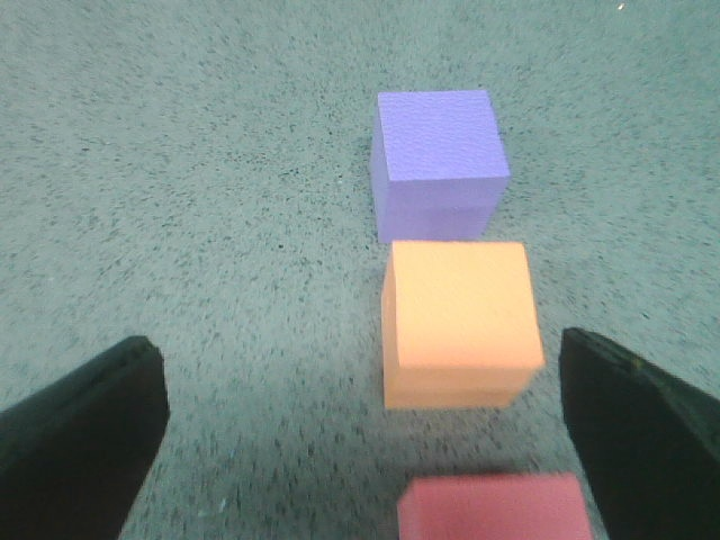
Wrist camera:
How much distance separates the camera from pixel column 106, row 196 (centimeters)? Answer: 32 centimeters.
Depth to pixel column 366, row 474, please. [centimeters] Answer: 25 centimeters.
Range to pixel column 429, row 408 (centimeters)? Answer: 27 centimeters.
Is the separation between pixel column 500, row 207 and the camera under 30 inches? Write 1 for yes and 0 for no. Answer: 1
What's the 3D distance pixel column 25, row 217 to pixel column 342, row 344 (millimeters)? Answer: 194 millimeters.
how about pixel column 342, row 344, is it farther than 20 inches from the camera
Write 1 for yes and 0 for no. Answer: 0
